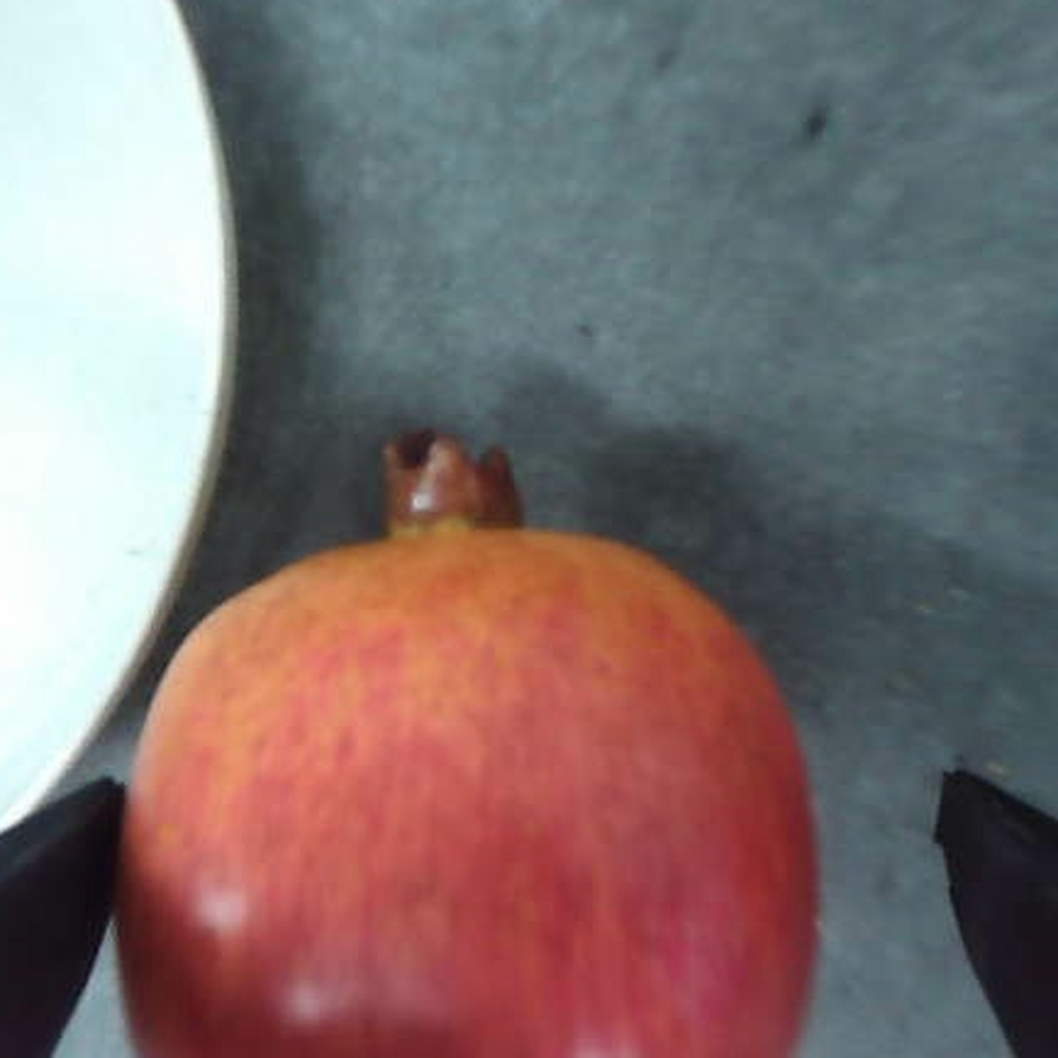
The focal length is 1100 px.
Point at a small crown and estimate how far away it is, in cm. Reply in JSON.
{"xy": [449, 483], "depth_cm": 11.9}
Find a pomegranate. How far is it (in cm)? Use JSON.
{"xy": [466, 820], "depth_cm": 9.2}
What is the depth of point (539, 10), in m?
0.164
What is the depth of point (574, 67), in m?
0.163
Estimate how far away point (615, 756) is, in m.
0.097
